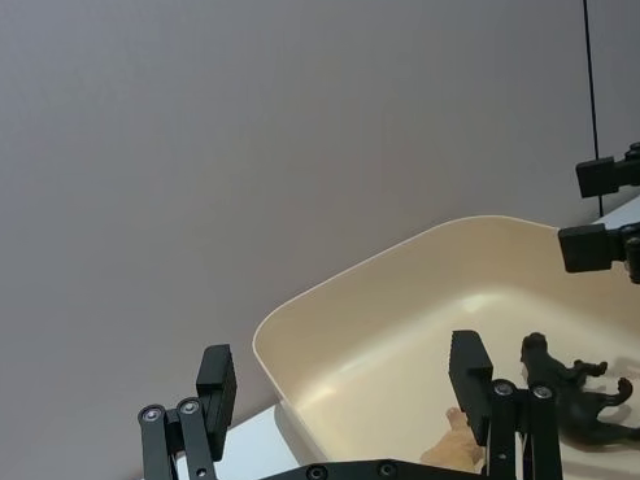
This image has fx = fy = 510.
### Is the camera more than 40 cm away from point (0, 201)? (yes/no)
No

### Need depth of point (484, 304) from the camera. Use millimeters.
450 mm

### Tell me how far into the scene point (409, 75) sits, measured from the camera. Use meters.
0.407 m

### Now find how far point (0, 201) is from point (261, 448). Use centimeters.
24.0 cm

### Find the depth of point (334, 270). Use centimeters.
41.6 cm

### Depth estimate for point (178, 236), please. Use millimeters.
346 mm

